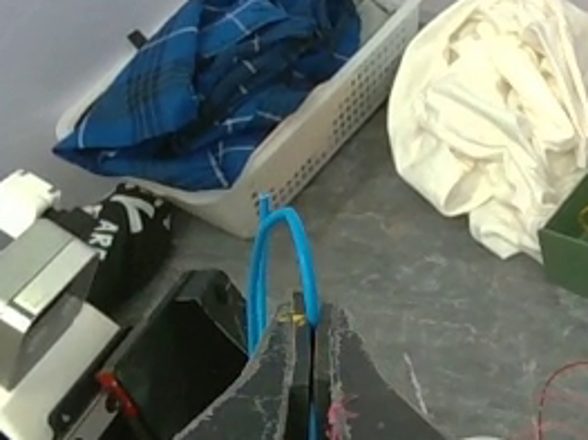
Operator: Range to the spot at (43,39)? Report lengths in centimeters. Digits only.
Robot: 86.1
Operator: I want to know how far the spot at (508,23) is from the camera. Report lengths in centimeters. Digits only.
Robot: 77.2
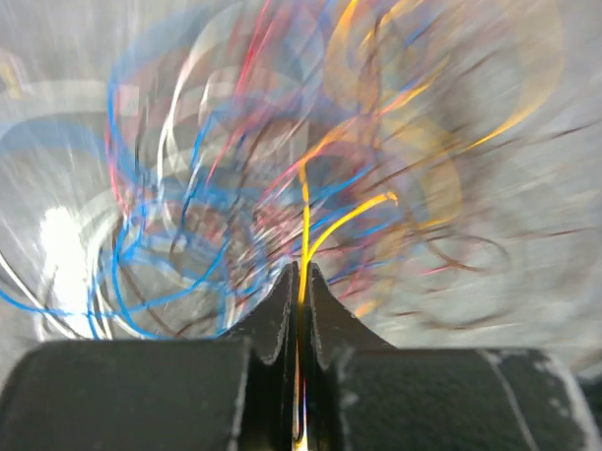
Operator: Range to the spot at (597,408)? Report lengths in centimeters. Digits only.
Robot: 37.5
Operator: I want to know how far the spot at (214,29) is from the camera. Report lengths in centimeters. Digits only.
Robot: 23.3
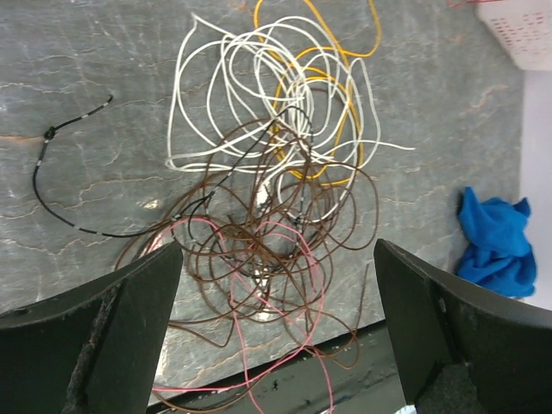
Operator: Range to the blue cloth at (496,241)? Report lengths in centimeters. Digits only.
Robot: 50.8
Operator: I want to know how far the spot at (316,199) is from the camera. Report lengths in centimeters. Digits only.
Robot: 31.2
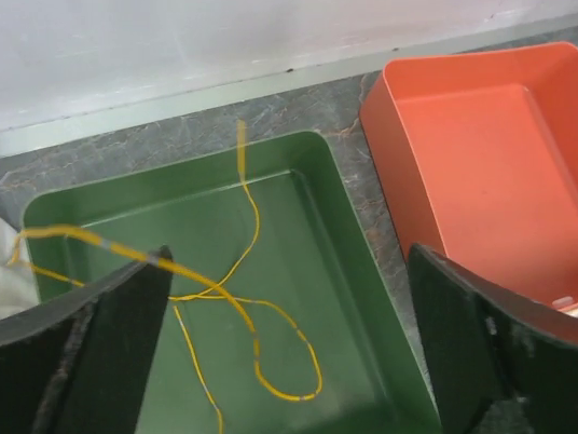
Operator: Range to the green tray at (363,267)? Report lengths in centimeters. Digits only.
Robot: 27.0
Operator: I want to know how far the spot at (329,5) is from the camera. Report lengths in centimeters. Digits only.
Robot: 30.9
